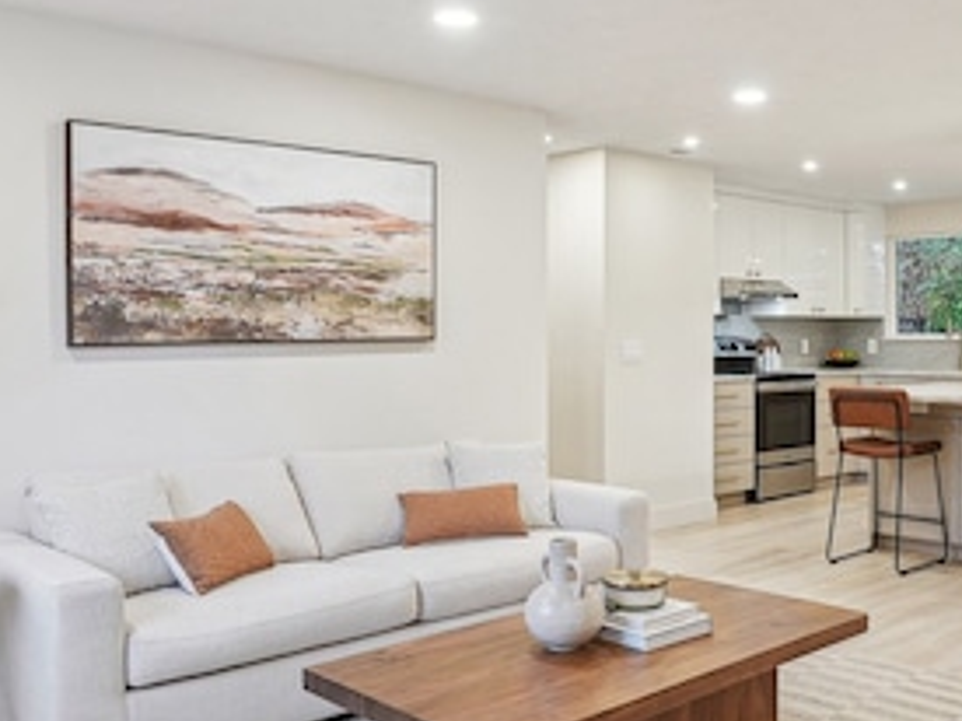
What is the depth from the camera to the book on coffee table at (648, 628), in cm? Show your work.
Edge pixels: (598, 636), (710, 615)
Real span parallel to the image plane ≈ 31.6 cm
Span in the image = √((710 − 598)² + (636 − 615)²) = 114 px
Focal length ≈ 1040 px
Distance from the camera = focal length × real span ÷ span in the image = 1040 × 31.6 ÷ 114 = 288.3 cm
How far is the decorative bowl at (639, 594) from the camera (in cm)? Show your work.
Edge pixels: (603, 589), (668, 587)
Real span parallel to the image plane ≈ 18.4 cm
Span in the image = √((668 − 603)² + (589 − 587)²) = 65 px
Distance from the camera = focal length × real span ÷ span in the image = 1040 × 18.4 ÷ 65 = 294.4 cm
